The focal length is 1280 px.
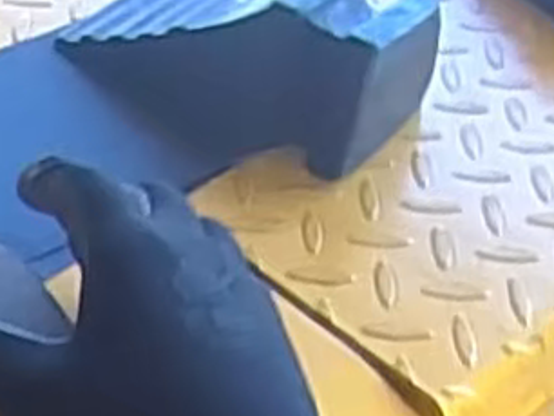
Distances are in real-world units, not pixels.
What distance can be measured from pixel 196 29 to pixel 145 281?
24.2cm

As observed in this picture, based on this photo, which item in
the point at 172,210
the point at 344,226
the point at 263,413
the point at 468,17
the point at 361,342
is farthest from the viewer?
the point at 468,17

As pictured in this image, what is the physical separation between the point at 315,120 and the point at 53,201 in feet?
0.58

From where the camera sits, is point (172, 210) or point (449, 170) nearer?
point (172, 210)

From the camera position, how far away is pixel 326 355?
0.50 metres

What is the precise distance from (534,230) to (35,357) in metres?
0.27

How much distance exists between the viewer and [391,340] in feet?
1.66

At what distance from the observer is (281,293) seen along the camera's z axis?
0.52 m

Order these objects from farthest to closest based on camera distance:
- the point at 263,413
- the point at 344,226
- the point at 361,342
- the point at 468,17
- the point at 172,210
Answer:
1. the point at 468,17
2. the point at 344,226
3. the point at 361,342
4. the point at 172,210
5. the point at 263,413

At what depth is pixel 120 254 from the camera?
0.40 meters

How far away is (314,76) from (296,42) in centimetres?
1.8

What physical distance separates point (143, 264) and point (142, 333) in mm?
24

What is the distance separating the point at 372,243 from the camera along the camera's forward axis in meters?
0.55

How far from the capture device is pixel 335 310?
20.24 inches

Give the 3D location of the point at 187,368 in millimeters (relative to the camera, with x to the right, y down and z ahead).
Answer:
(-26, 47, 372)

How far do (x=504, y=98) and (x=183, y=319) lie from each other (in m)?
0.32

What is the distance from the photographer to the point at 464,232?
0.57 meters

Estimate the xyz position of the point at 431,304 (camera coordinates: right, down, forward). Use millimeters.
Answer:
(62, 39, 524)

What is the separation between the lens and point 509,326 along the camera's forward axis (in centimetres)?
52.2

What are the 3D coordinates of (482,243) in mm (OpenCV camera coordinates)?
(89, 15, 564)

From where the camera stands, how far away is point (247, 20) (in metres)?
0.59

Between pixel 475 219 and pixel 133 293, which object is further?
pixel 475 219

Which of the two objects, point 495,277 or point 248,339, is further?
point 495,277
